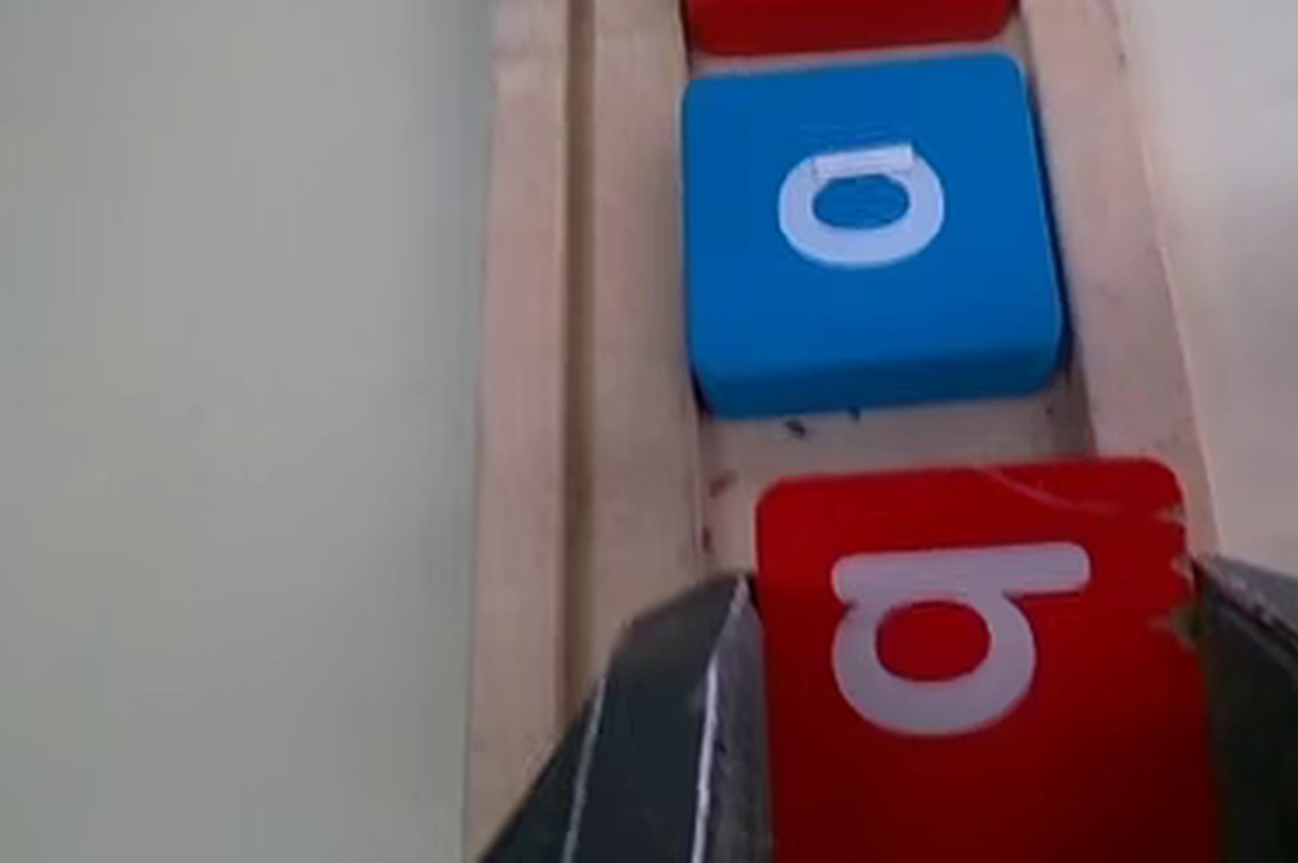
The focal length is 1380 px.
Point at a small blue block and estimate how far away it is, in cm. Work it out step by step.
Pixel: (868, 214)
Opposite edges: (688, 249), (1048, 219)
Size in the image = √((1048 − 688)² + (249 − 219)²) = 361 px
Real size ≈ 3.1 cm
Distance from the camera = focal length × real size / size in the image = 1380 × 3.1 / 361 = 11.9 cm
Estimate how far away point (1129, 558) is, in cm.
9.7
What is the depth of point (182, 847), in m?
0.110
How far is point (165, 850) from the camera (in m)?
0.110
